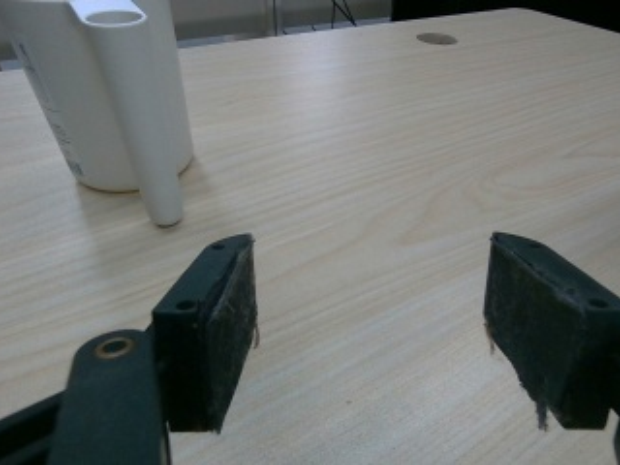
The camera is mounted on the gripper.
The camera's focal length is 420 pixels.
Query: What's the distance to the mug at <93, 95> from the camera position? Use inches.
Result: approximately 7.8 in
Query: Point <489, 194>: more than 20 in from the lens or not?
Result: no
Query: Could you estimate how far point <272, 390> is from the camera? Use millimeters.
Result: approximately 148 mm
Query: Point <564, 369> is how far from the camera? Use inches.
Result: approximately 2.7 in
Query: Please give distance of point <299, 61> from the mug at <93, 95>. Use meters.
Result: approximately 0.258 m
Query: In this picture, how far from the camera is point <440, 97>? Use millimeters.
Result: approximately 351 mm
